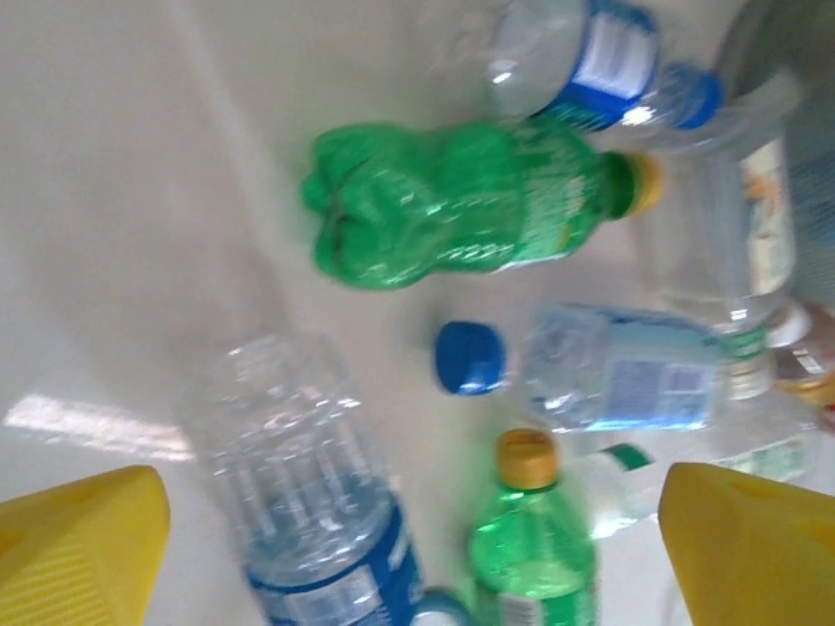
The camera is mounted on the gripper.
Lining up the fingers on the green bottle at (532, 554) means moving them 6 cm right and 15 cm down.
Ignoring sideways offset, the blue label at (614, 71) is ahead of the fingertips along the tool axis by 16 cm.
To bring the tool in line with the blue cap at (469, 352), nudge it right.
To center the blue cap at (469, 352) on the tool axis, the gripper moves 2 cm right and 5 cm down.
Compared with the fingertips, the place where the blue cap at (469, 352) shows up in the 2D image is higher.
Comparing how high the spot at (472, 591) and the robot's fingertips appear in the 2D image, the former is lower.
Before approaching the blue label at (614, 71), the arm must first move 8 cm right and 6 cm up.
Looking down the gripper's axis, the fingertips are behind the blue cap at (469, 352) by 13 cm.
